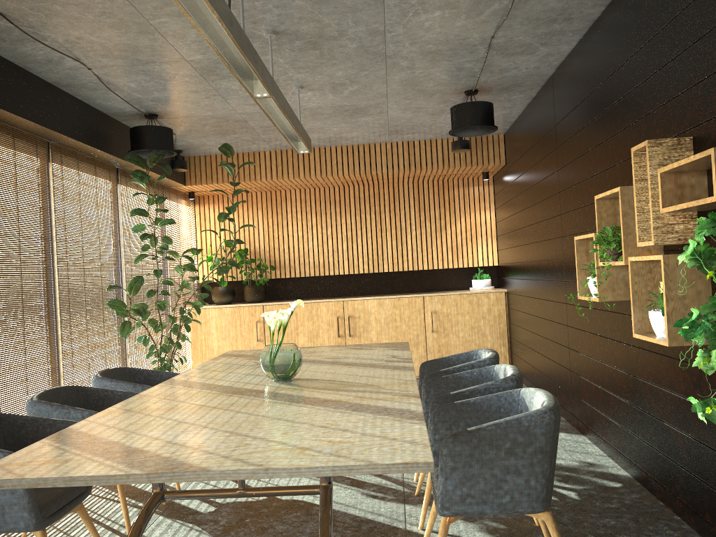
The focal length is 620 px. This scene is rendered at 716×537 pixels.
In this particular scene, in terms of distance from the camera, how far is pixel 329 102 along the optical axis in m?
6.69

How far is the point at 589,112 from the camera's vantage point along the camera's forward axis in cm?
508

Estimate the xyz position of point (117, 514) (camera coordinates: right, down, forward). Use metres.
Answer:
(-1.73, 1.77, 4.45)

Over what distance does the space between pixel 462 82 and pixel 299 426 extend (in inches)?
175

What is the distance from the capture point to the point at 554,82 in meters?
6.06

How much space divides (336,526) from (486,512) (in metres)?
1.36

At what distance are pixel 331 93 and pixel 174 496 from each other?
14.6ft

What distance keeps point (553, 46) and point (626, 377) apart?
2.85 metres

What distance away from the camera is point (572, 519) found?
392cm

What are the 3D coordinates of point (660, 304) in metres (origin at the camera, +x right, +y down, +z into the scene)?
(1.74, 0.21, 3.57)

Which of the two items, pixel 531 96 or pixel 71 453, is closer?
pixel 71 453

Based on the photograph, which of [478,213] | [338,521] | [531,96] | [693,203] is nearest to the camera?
[693,203]

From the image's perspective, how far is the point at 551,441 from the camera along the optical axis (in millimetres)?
2991

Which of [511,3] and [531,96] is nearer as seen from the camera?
[511,3]

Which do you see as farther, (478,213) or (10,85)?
(478,213)

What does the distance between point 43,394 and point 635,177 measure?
4.09 m

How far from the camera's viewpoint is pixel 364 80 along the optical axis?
6007 mm

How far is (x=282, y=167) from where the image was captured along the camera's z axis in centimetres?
910

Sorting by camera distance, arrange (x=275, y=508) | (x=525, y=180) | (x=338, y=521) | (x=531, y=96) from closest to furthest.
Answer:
(x=338, y=521) → (x=275, y=508) → (x=531, y=96) → (x=525, y=180)

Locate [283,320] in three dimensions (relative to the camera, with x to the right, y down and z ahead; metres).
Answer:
(-0.51, 0.35, 4.22)

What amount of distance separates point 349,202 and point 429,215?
1.33 metres

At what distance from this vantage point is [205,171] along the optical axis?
904 cm

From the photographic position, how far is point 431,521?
3.53m
